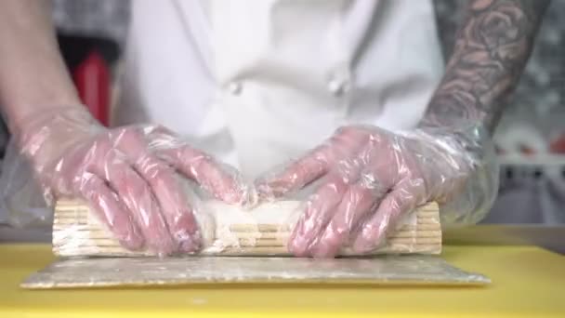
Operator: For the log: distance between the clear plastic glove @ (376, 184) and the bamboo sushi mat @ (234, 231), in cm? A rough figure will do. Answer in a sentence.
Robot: The Euclidean distance from the clear plastic glove @ (376, 184) to the bamboo sushi mat @ (234, 231) measures 10 cm.
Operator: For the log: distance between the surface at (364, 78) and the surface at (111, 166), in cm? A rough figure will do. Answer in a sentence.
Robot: The Euclidean distance from the surface at (364, 78) to the surface at (111, 166) measures 31 cm.
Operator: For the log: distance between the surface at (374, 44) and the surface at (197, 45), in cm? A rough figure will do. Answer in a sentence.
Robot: The Euclidean distance from the surface at (374, 44) to the surface at (197, 45) measures 15 cm.
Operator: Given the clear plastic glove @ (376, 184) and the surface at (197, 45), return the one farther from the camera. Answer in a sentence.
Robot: Of the clear plastic glove @ (376, 184) and the surface at (197, 45), the more remote from the camera is the surface at (197, 45).
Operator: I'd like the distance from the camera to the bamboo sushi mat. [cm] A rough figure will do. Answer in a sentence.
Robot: As far as I can tell, the bamboo sushi mat is 72 cm from the camera.
